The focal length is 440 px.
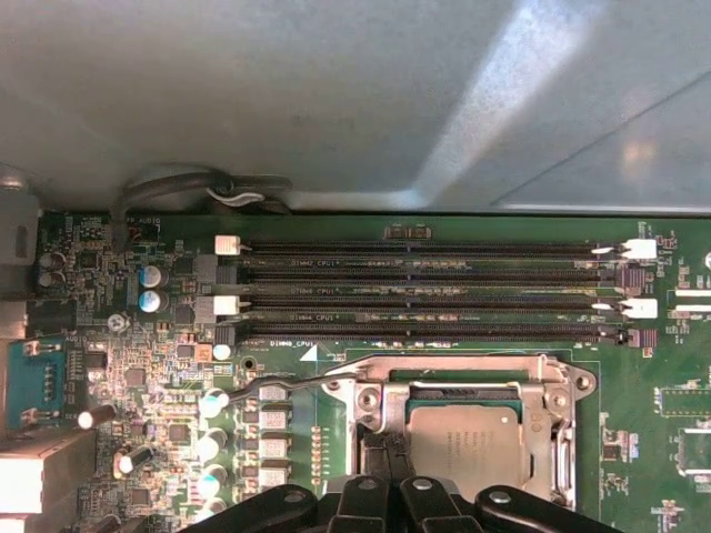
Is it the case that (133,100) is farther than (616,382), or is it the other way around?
(616,382)

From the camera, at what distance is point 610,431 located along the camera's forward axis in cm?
16.5

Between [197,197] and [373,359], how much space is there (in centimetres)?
8.5

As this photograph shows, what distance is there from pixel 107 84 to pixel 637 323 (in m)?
0.169

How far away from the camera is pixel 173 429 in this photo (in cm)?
16.4

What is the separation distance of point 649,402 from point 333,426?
12.0 centimetres

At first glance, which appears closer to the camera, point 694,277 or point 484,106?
point 484,106

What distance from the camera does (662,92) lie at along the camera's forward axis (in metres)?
0.066

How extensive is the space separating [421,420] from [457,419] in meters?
0.013

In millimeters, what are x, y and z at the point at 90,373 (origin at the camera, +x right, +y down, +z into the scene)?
(-101, 39, 165)

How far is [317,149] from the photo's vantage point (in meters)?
0.110

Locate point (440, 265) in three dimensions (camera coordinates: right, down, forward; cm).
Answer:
(3.2, -0.2, 16.5)

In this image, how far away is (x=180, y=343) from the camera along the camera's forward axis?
16.6 centimetres

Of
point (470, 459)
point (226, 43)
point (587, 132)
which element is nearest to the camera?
point (226, 43)

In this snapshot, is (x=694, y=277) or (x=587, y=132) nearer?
(x=587, y=132)

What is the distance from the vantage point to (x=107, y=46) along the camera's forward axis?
63 mm

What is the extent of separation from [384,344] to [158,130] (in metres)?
0.105

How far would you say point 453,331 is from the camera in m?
0.164

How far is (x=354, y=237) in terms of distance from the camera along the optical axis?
0.167 metres

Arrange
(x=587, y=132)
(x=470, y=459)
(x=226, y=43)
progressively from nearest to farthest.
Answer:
(x=226, y=43)
(x=587, y=132)
(x=470, y=459)

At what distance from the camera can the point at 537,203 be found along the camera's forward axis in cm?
15.4

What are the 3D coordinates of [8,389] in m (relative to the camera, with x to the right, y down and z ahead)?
(-0.124, 0.042, 0.154)
